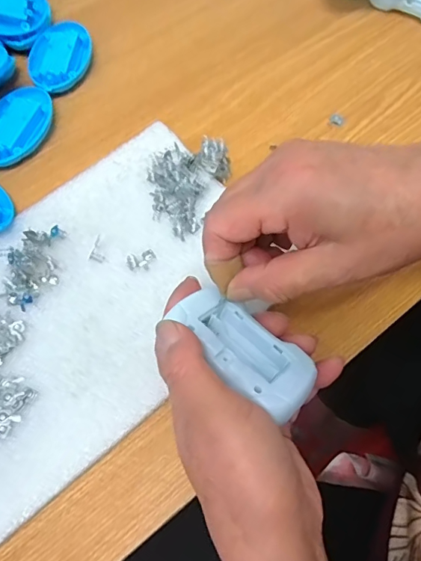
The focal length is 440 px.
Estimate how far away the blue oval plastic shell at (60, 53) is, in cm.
41.1
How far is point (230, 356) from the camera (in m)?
0.234
